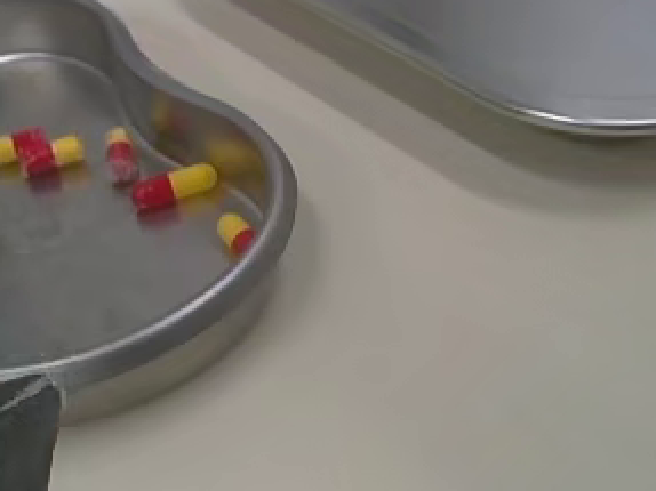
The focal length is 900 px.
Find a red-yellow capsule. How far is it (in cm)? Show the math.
Position in the image: (156, 192)
Edges: (133, 201), (216, 175)
Span in pixels = √((216 − 133)² + (201 − 175)²) = 87 px
Physical span ≈ 2.2 cm
Depth = focal length × physical span ÷ span in pixels = 900 × 2.2 ÷ 87 = 22.8 cm
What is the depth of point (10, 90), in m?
0.28
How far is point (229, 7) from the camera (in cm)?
30.8
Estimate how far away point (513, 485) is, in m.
0.18
